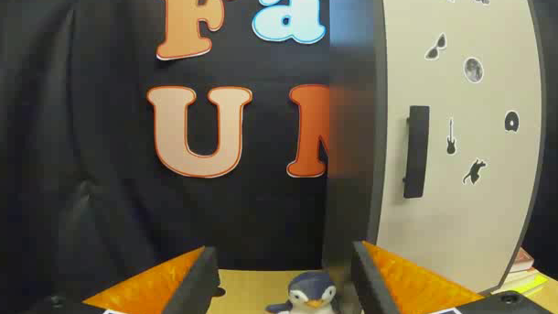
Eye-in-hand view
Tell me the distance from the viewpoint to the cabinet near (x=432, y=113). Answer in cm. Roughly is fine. 40
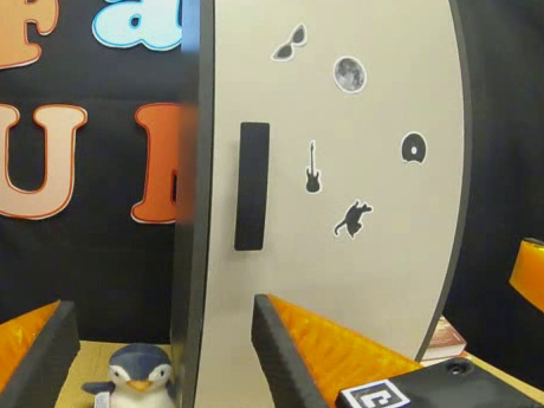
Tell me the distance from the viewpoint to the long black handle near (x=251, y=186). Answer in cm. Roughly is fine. 38
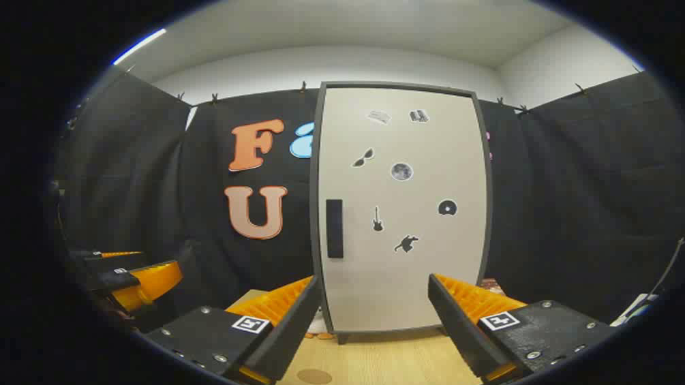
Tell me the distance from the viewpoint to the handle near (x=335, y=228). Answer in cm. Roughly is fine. 44
